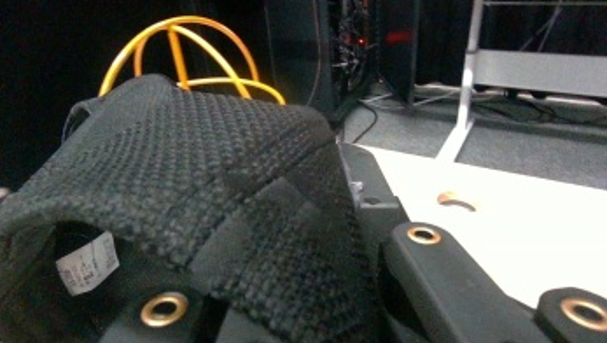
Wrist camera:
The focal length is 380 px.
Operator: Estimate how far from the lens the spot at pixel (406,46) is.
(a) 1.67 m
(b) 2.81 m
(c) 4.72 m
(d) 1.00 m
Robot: (a)
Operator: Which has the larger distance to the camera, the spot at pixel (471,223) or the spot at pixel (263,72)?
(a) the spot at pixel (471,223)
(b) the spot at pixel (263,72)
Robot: (b)
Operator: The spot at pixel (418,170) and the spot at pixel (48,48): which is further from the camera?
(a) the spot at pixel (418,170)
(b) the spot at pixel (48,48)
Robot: (b)
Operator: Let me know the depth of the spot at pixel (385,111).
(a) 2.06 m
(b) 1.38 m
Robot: (a)
